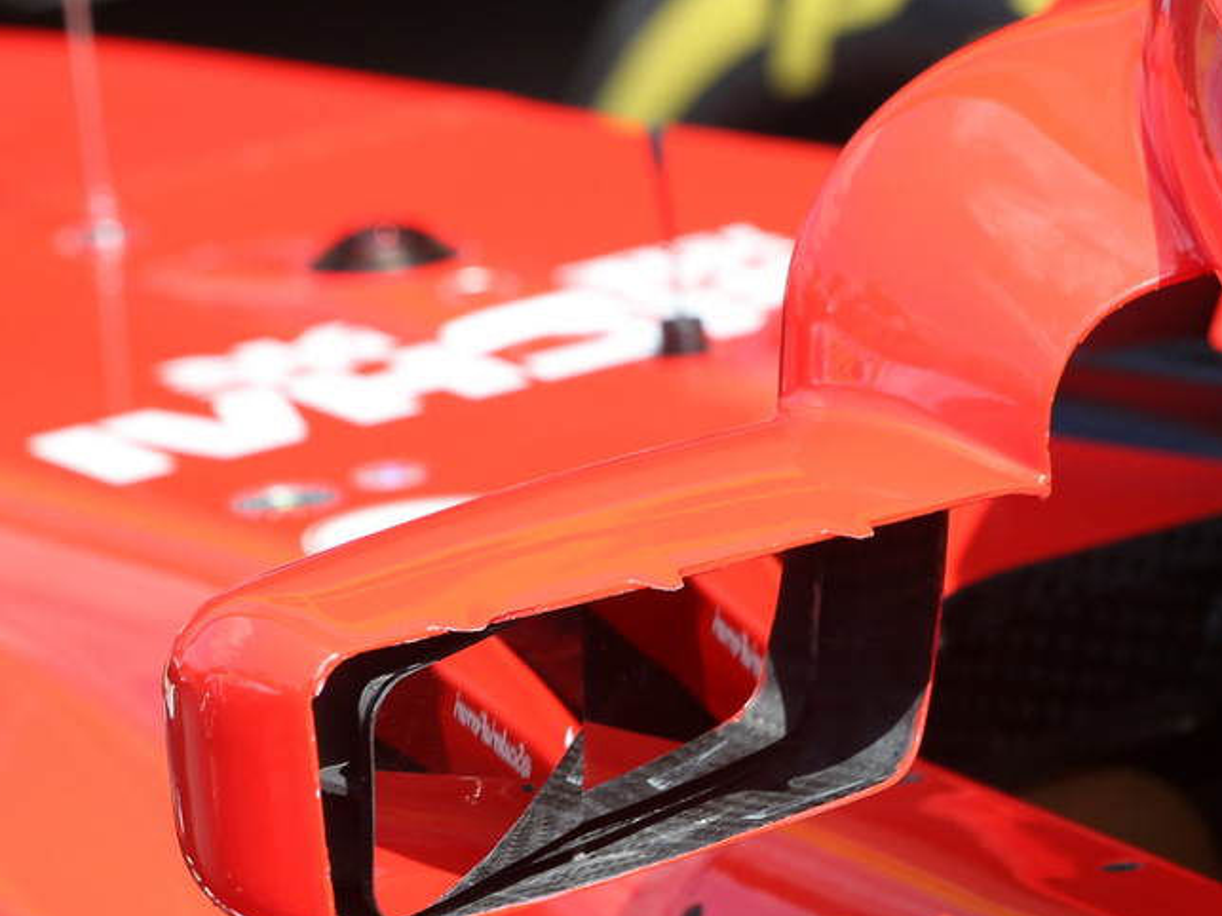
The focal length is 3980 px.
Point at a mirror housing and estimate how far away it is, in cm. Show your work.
Pixel: (548, 569)
Endpoints: (183, 808), (992, 479)
Size in pixels = √((992 - 183)² + (808 - 479)²) = 873 px
Actual size ≈ 21.3 cm
Depth = focal length · actual size / size in pixels = 3980 · 21.3 / 873 = 97.1 cm
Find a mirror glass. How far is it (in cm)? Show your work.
Pixel: (552, 725)
Endpoints: (371, 835), (776, 582)
Size in pixels = √((776 - 371)² + (835 - 582)²) = 478 px
Actual size ≈ 11.9 cm
Depth = focal length · actual size / size in pixels = 3980 · 11.9 / 478 = 99.1 cm
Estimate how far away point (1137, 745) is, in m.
1.265
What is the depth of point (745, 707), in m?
1.016
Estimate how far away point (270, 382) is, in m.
1.426
